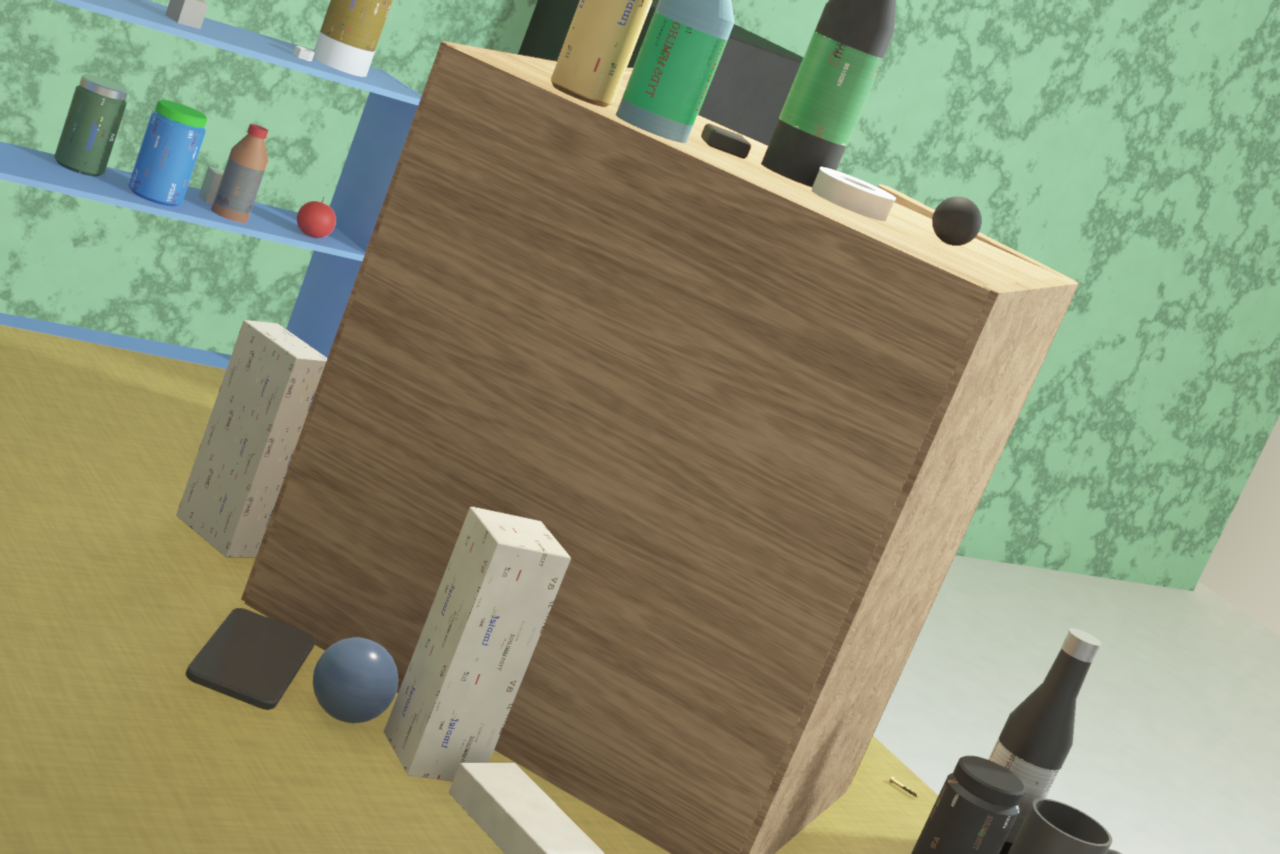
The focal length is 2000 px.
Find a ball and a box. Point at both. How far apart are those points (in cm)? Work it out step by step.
Ball: at (956, 221), depth ≈ 158.3 cm
Box: at (250, 438), depth ≈ 177.4 cm
Gap across the image ≈ 62.1 cm
Depth gap = 177.4 - 158.3 = 19.1 cm
Straight-line distance = √(gap across the image² + depth gap²) = √(62.1² + 19.1²) = 65.0 cm
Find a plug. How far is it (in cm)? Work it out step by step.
Location: (726, 141)
Edges: (702, 132), (749, 150)
Apparent span = √((749 - 702)² + (150 - 132)²) = 50 px
Physical span ≈ 4.1 cm
Depth = focal length · physical span / apparent span = 2000 · 4.1 / 50 = 164.0 cm
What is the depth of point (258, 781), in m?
1.432
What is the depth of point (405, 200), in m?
1.614
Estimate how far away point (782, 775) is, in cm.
153.4
